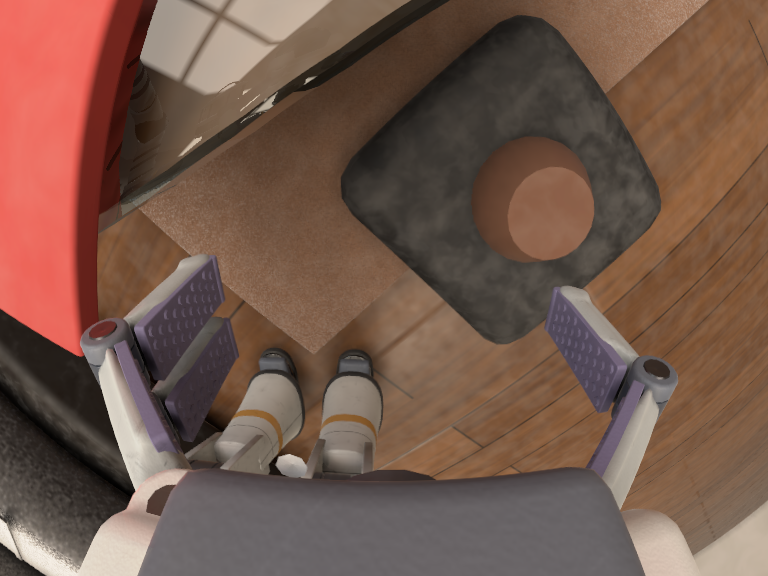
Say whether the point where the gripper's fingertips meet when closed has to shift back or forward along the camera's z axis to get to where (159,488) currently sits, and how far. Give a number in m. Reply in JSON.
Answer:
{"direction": "back", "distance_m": 0.091}

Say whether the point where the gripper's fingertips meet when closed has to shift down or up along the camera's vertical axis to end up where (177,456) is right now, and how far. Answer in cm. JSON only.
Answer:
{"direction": "down", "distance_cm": 2.2}

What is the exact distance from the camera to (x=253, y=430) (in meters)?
0.547

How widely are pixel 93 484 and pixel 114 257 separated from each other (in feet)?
1.587

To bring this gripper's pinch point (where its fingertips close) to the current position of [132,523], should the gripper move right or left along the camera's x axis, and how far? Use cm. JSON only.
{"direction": "left", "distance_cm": 3.4}

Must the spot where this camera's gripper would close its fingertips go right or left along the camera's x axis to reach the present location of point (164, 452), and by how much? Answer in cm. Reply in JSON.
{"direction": "left", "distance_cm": 3.9}

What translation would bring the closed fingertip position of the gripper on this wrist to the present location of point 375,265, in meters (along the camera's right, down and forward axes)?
(-0.017, -0.047, 0.529)

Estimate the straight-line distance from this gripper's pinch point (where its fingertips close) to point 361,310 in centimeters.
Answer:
57.4

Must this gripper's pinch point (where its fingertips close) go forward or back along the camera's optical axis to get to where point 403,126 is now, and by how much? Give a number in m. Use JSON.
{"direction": "forward", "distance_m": 0.325}

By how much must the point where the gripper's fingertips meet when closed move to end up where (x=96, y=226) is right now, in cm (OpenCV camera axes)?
(-13.9, -3.7, 0.8)

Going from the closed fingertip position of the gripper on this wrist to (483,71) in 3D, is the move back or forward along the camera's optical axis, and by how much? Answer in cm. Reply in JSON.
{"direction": "forward", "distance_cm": 27.7}

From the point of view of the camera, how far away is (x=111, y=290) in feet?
2.286

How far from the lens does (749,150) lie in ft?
1.715

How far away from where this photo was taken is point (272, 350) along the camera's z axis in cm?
74.3

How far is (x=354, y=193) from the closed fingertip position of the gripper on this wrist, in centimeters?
38.8

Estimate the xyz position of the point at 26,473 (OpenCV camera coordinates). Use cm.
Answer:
(-66.7, 34.6, 40.5)

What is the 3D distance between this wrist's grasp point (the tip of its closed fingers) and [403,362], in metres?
0.657

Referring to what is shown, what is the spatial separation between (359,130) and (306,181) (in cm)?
12.1

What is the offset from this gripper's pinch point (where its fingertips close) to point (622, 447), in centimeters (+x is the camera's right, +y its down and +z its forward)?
(4.8, 2.6, -7.0)

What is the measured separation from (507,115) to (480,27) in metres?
0.189
